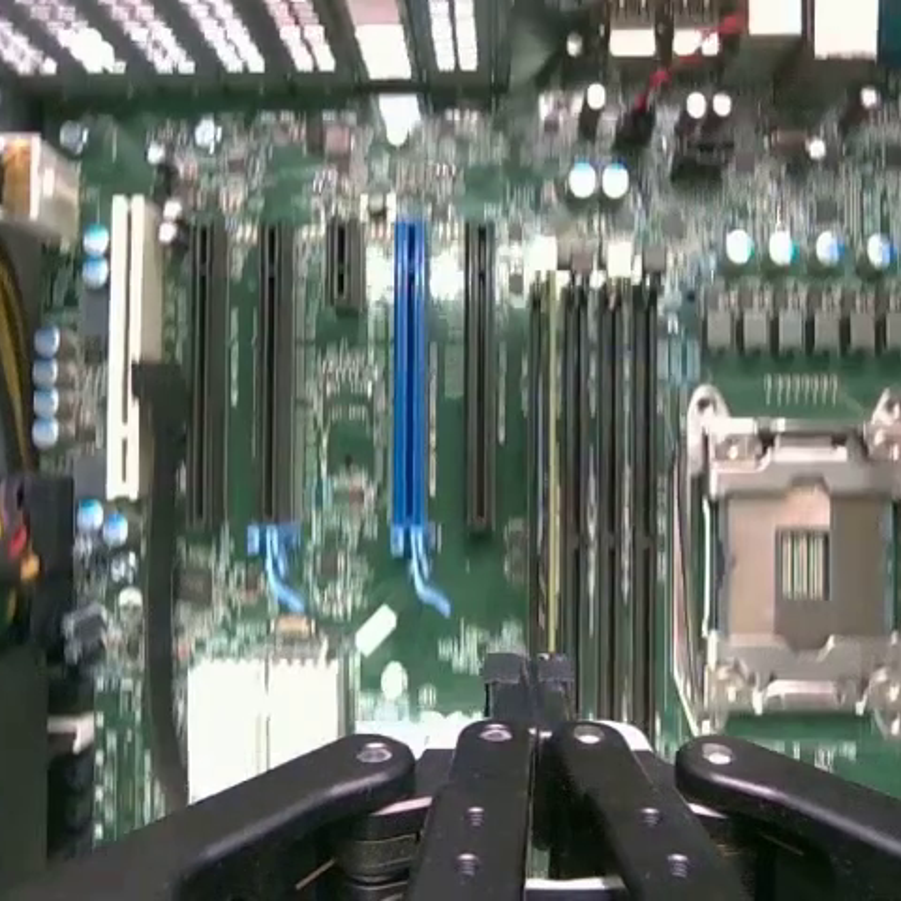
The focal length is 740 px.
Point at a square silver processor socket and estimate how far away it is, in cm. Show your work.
Pixel: (804, 526)
Edge pixels: (806, 421), (806, 712)
Span in the image = 712 - 421 = 291 px
True span ≈ 8.5 cm
Depth = focal length * true span / span in the image = 740 * 8.5 / 291 = 21.6 cm
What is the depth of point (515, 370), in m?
0.22
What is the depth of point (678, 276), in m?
0.22
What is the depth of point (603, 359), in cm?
22.1
